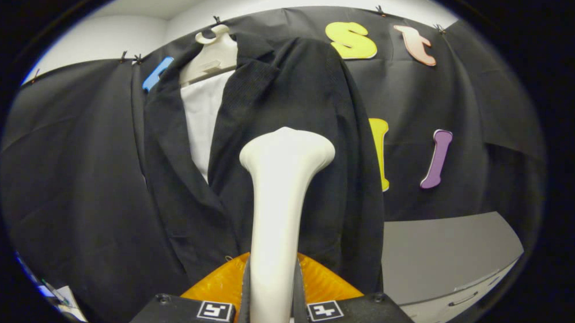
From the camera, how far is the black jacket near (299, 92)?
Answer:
9.4 inches
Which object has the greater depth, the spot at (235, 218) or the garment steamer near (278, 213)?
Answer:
the spot at (235, 218)
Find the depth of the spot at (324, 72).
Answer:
9.2 inches
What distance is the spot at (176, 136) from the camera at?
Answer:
10.3 inches
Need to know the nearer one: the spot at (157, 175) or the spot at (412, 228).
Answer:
the spot at (157, 175)
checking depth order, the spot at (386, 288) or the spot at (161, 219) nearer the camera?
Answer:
the spot at (386, 288)
